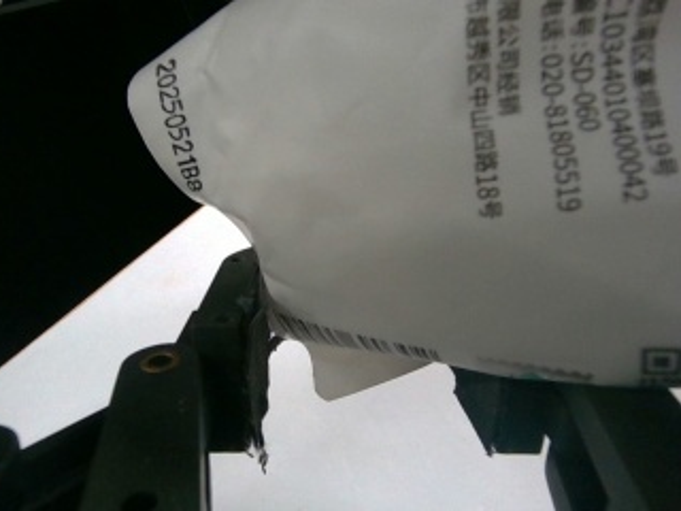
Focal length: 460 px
Input: Guess how far the spot at pixel (613, 388) is from the lens. A rough figure will do. Spell it out.
Output: Seven centimetres
Input: How far is the white printed bag at (505, 182) from me, looking through this camera? A rough figure will do. Spell it out.
Output: Six centimetres
Input: please estimate depth for the spot at pixel (667, 454)
A rough figure will do. Spell it out.
Output: Six centimetres
Input: Check: the spot at pixel (390, 124) nearer than 16 centimetres to camera? (yes/no)
Output: Yes
